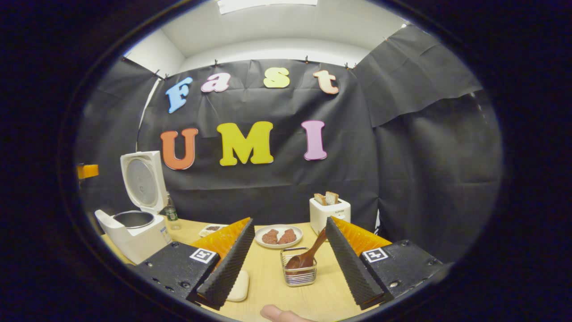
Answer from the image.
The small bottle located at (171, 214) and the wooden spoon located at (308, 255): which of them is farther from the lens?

the small bottle

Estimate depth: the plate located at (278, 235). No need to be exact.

about 0.55 metres

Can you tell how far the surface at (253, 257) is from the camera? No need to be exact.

about 0.38 metres

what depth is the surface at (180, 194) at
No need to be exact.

about 0.77 metres

